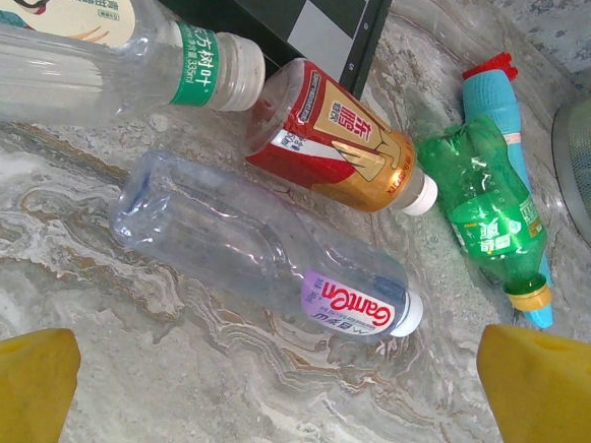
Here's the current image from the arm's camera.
Operator: A rangefinder aimed at the red cap @ x=492, y=64 accidentally measured the purple label @ x=339, y=306 instead. Is the resulting reading for the red cap @ x=492, y=64 too low or too high?
Robot: too low
Operator: After a vertical cut through the gripper's center, which piece, left or right, should I keep to get rid of the red cap @ x=492, y=64?
Robot: left
Operator: Using a depth slice that isolates whichever of the red cap @ x=492, y=64 and the white cap @ x=413, y=313 is nearer, would the slice exclude the white cap @ x=413, y=313?
Robot: no
Operator: If the red cap @ x=492, y=64 were stacked directly on top of the green label @ x=200, y=59, which way would the red cap @ x=492, y=64 have to shift sideways in the image: right or left?
Robot: left
Operator: To wedge a folded napkin into the gap between the green label @ x=200, y=59 and the white cap @ x=413, y=313, which side of the white cap @ x=413, y=313 should it go against, from the camera's view: left or right?
Robot: left
